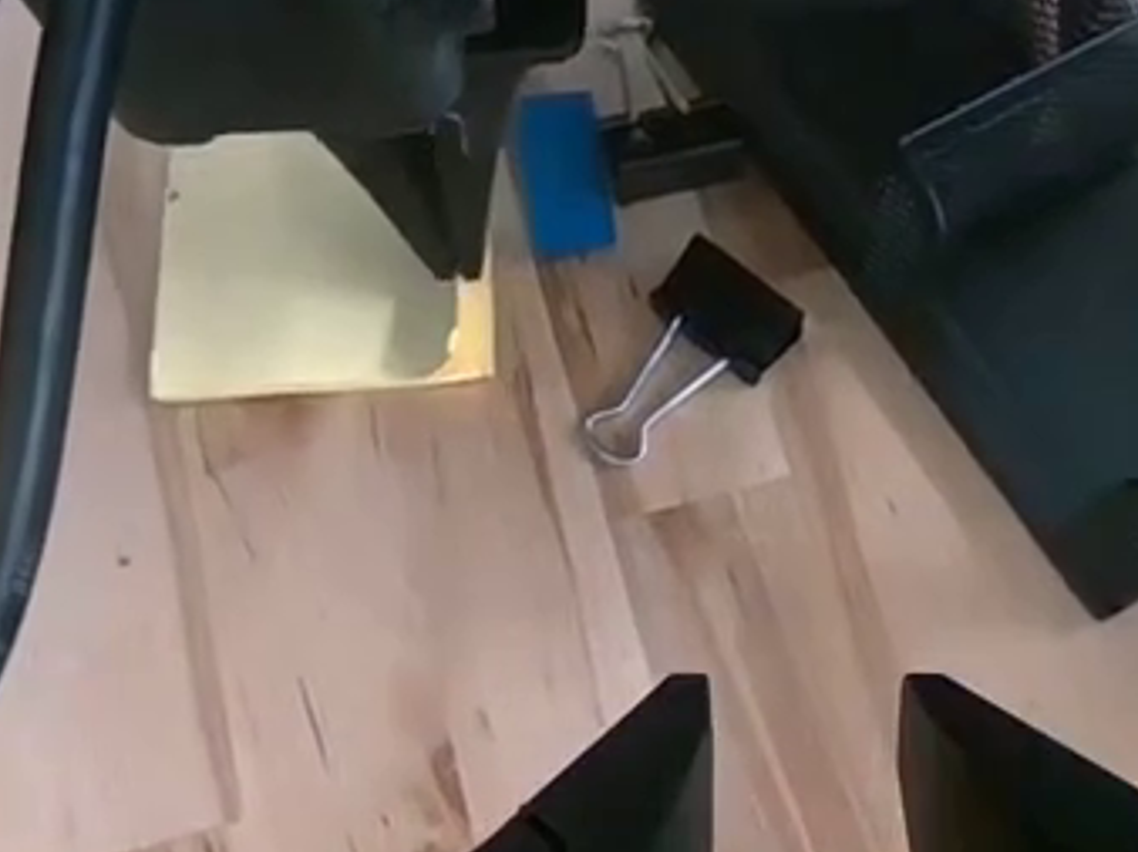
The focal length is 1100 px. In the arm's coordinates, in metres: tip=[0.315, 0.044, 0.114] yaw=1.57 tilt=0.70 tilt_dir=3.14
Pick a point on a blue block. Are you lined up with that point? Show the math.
Blue block: at (567, 190)
Going straight down, the gripper lands at: (760, 822)
Gap right in the picture ≈ -0.046 m
Gap up in the picture ≈ 0.149 m
Picture right, in the arm's axes = (cos(yaw), sin(yaw)) = (cos(1.57), sin(1.57)) = (0.001, 1.000)
Picture up, in the arm's axes = (-sin(yaw), cos(yaw)) = (-1.000, 0.001)
Move = gap right * picture right + gap up * picture up = -0.046 * (0.001, 1.000) + 0.149 * (-1.000, 0.001) = (-0.149, -0.046) m
New position = tip + move = (0.315, 0.044) + (-0.149, -0.046) = (0.166, -0.002) m
Length of the move = sqrt((-0.149)^2 + (-0.046)^2) = 0.156 m
Lined up (within 0.02 m)? 0.156 >= 0.02, so no
